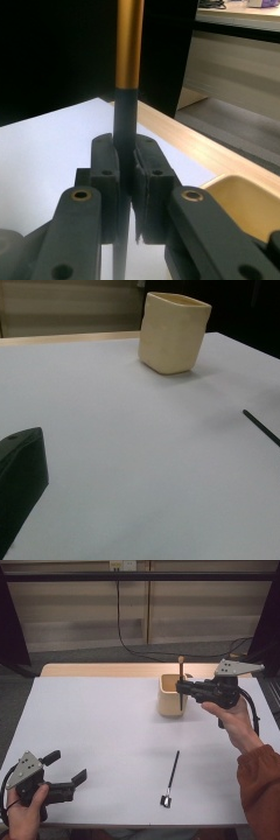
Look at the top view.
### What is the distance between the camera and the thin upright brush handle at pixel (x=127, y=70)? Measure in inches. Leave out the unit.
3.3

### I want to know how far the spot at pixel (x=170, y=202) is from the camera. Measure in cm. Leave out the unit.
7.1

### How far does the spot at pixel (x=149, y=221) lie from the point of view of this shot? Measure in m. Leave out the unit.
0.079

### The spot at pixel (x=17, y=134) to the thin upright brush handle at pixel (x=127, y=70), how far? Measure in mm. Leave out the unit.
467

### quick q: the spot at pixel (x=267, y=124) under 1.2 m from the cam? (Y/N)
N

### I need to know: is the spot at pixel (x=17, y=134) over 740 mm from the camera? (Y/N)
N

